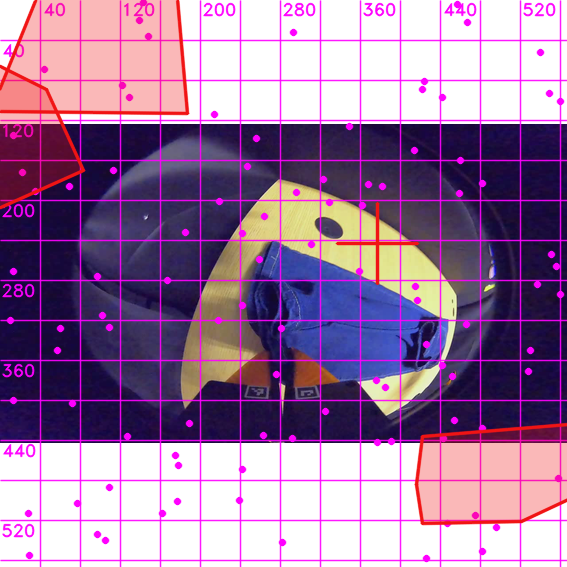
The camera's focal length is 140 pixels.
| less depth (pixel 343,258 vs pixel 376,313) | pixel 376,313 |
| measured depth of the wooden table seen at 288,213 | 23.2cm |
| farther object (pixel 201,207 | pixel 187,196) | pixel 201,207 |
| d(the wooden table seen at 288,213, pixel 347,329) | 24.4cm |
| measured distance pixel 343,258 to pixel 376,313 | 11.7cm |
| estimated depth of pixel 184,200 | 19.4cm |
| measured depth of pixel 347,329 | 17.5cm |
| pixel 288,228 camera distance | 22.0cm |
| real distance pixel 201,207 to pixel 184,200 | 5.5cm |
